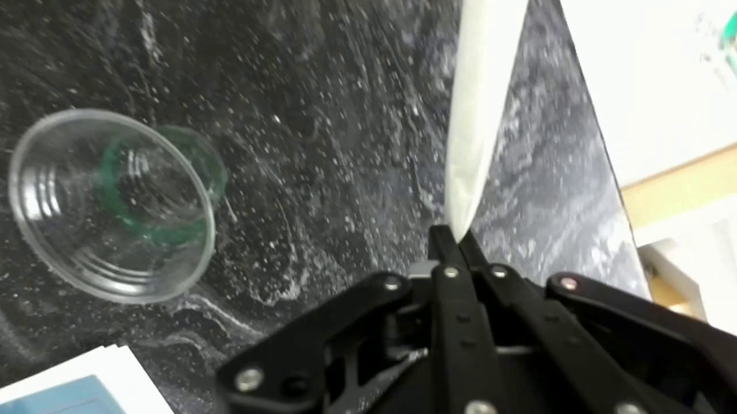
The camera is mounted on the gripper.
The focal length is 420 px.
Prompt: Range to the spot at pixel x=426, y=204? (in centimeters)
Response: 26.9 cm

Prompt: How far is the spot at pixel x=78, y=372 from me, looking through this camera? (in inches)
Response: 12.0 in

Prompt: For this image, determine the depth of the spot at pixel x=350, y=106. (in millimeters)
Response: 253 mm

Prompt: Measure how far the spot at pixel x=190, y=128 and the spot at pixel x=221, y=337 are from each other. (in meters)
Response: 0.156 m

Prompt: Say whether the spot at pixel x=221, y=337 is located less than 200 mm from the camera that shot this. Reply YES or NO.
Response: NO

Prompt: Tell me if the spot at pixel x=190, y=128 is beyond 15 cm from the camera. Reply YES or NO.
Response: YES

